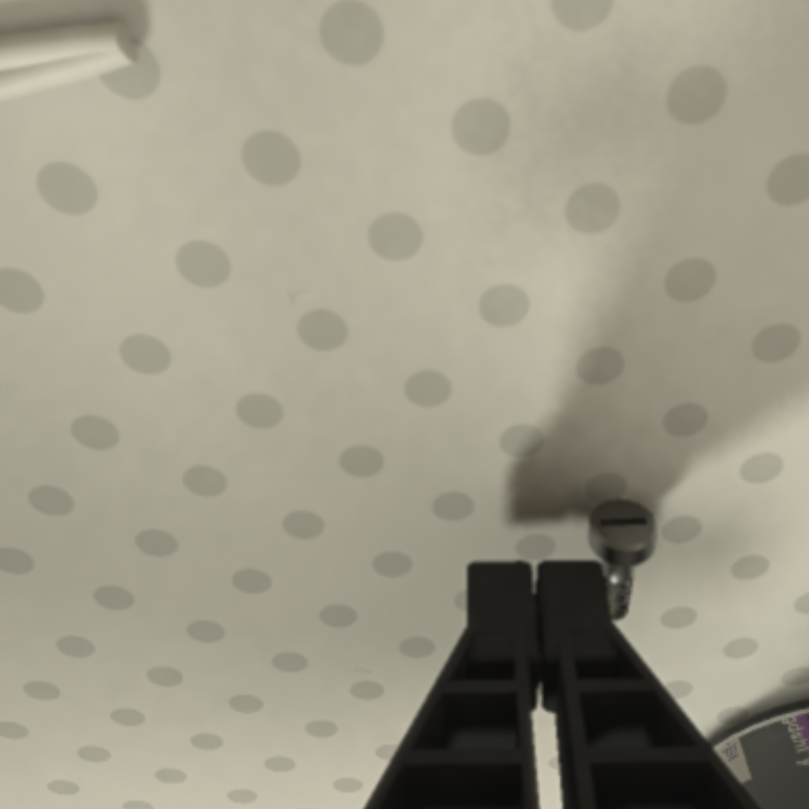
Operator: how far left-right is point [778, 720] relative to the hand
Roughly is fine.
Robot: Right: 6 centimetres.
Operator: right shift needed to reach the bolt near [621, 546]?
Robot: Yes.
